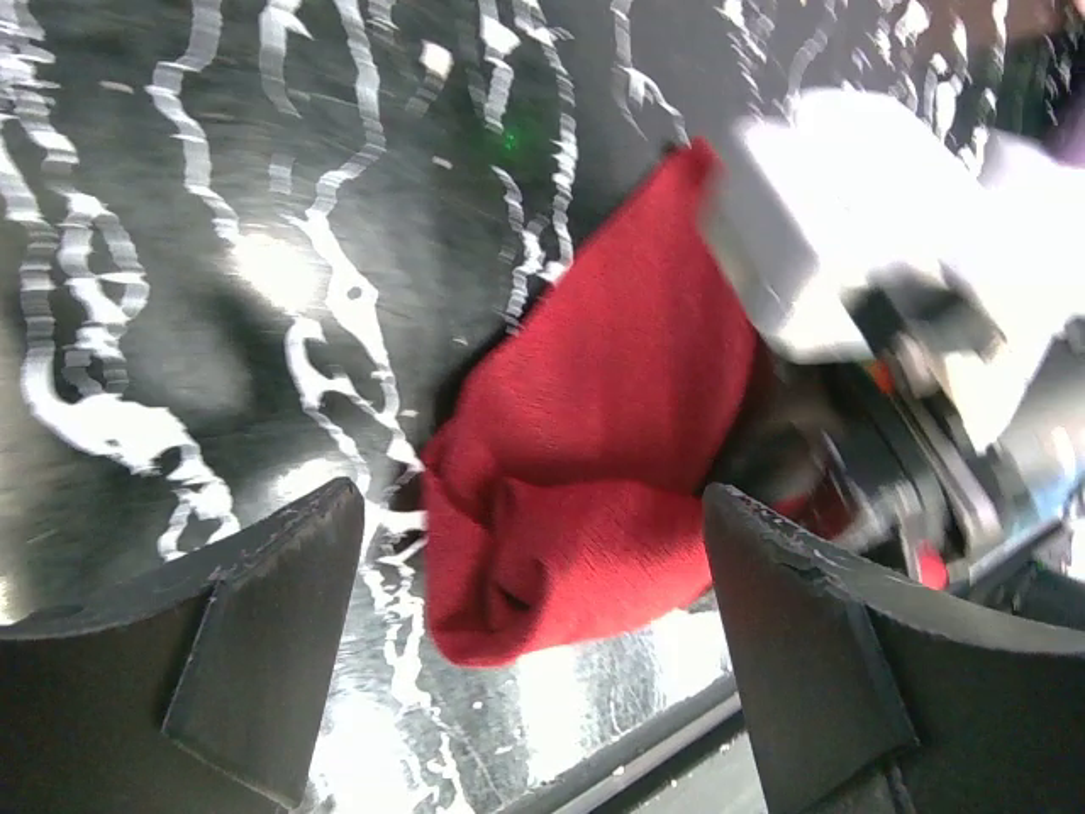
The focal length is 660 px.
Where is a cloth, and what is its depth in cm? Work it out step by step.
Location: (567, 467)
Edge pixels: (540, 649), (629, 200)
Apparent span = √((629 - 540)² + (649 - 200)²) = 458 px
Actual span ≈ 14.4 cm
Distance = focal length · actual span / apparent span = 660 · 14.4 / 458 = 20.8 cm
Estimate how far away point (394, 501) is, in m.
0.197
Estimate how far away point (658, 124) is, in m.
0.221
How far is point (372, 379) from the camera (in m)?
0.184
